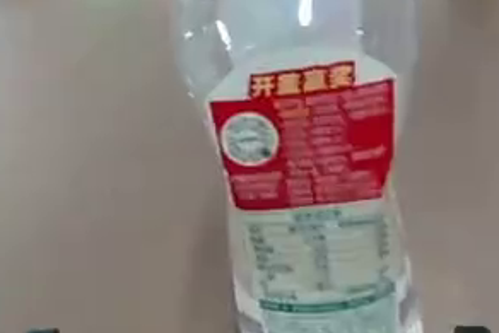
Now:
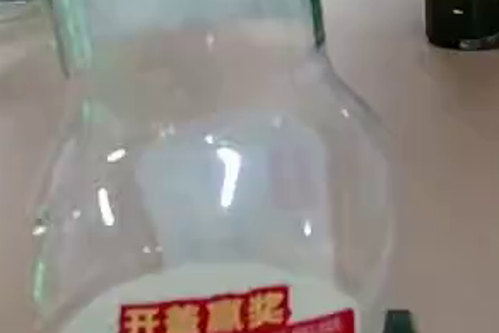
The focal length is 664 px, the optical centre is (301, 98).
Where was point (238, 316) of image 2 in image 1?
[323, 80]
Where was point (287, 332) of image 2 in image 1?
[353, 91]
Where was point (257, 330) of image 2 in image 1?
[335, 89]
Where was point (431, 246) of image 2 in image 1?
[428, 102]
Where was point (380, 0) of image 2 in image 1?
out of view
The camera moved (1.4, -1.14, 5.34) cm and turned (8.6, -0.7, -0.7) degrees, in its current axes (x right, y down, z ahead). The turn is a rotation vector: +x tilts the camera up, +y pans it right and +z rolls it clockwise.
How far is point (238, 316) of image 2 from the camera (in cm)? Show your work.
In image 1: (323, 80)
Lens distortion: small
With the camera's turn undone = (323, 80) rotated by (-8.6, 0.7, 0.7) degrees = (331, 180)
Shift in y = 180 - 316 = -136 px
Pixels from centre = 180 - 98 = 82 px
Depth = (focal length · move down - pixels from centre · move ahead) / shift = (664 · (-1.14) - 82 · 5.34) / (-136) = (-756.96 - 437.88) / (-136) = -1194.84 / (-136) = 8.8 cm
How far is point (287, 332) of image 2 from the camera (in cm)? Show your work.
In image 1: (353, 91)
Lens distortion: small
With the camera's turn undone = (353, 91) rotated by (-8.6, 0.7, 0.7) degrees = (361, 192)
Shift in y = 192 - 332 = -140 px
Pixels from centre = 192 - 98 = 94 px
Depth = (focal length · move down - pixels from centre · move ahead) / shift = (664 · (-1.14) - 94 · 5.34) / (-140) = (-756.96 - 501.96) / (-140) = -1258.92 / (-140) = 9.0 cm
